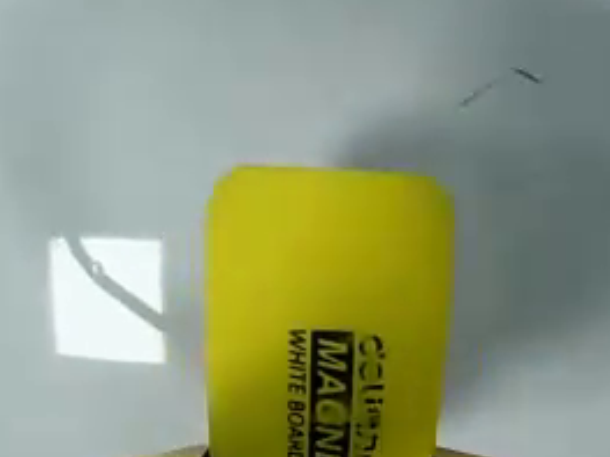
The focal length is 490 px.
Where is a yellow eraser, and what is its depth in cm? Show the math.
Location: (330, 260)
Opposite edges: (209, 394), (439, 394)
Span in the image = 439 - 209 = 230 px
Physical span: about 4.4 cm
Distance = focal length * physical span / span in the image = 490 * 4.4 / 230 = 9.4 cm
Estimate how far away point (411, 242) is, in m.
0.089
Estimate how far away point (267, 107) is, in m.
0.172
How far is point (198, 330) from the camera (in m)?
0.180
